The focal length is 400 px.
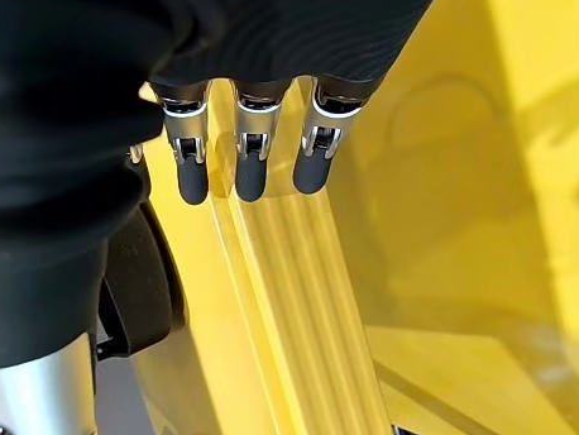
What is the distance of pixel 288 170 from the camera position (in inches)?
6.00

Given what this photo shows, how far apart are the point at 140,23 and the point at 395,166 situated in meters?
0.450

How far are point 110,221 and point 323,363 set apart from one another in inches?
4.58

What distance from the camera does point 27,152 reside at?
4.5cm

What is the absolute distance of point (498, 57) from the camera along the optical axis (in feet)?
1.187

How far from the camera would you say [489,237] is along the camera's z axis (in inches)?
16.03

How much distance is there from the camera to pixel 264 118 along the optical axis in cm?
12.6

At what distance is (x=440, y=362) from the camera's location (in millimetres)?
499

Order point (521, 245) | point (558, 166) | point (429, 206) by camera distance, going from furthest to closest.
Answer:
point (429, 206), point (521, 245), point (558, 166)

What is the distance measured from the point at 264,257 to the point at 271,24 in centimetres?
9.0

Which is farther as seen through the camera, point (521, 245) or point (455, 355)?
point (455, 355)

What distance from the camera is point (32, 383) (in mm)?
63

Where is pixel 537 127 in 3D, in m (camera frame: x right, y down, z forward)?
(0.190, -0.069, 0.352)

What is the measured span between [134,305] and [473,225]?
1.089 feet

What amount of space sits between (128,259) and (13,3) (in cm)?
20.7

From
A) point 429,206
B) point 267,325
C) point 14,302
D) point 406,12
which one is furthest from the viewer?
point 429,206

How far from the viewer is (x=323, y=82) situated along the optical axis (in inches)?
4.56

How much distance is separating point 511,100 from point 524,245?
124mm

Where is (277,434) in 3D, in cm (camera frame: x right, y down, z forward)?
(-0.5, 9.8, 17.4)

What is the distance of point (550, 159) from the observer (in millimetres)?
349

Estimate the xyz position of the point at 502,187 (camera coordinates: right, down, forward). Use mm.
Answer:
(183, -24, 386)

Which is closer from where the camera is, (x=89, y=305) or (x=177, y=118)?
(x=89, y=305)

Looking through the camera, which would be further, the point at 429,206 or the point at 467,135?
the point at 429,206
